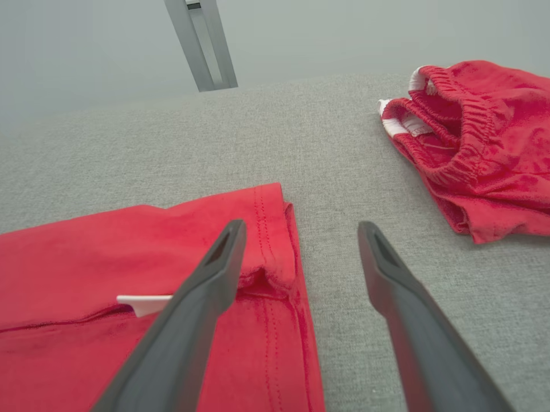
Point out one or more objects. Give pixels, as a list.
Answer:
- white-trimmed elastic waistband [457, 126]

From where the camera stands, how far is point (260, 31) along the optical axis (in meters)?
0.57

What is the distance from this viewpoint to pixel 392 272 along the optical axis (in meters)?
0.08

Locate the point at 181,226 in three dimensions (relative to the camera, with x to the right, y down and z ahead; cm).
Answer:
(-5.8, 1.3, 18.0)

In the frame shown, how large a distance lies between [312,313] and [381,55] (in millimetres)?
632

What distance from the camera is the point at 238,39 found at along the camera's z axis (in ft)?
1.92

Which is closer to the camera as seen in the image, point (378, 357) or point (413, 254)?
point (378, 357)

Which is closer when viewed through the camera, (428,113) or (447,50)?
(428,113)

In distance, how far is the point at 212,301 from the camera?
0.07m

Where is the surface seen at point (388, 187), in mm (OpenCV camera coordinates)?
(81, -13, 199)

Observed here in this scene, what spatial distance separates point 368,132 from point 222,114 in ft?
0.52

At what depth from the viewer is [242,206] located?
0.594ft

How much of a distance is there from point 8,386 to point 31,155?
26.3cm

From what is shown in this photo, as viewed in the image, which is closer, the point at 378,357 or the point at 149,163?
the point at 378,357

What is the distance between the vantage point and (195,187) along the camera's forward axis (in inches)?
9.01

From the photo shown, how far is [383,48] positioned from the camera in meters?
0.59

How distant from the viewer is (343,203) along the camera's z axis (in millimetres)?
195

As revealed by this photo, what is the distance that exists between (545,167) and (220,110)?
28.7 centimetres
